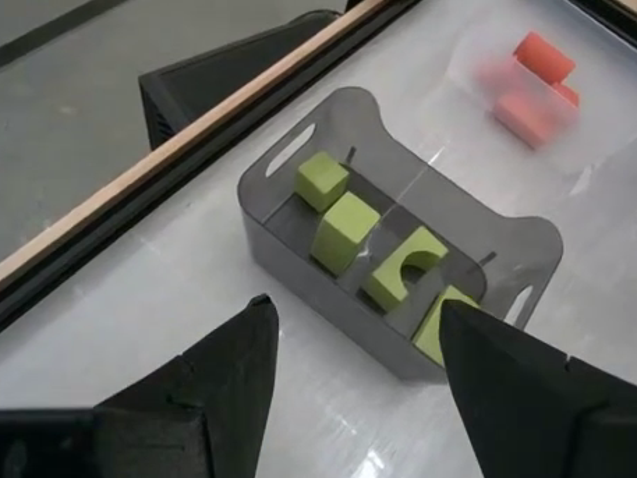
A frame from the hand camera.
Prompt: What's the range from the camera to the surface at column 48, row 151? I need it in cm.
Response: 128.7 cm

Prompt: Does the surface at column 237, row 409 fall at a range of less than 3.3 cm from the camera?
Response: no

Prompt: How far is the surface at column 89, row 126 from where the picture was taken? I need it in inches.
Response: 52.7 in

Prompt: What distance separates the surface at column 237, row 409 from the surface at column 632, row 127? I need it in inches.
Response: 22.0 in

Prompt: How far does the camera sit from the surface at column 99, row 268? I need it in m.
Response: 0.332 m

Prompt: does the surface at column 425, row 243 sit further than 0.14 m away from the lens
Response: yes

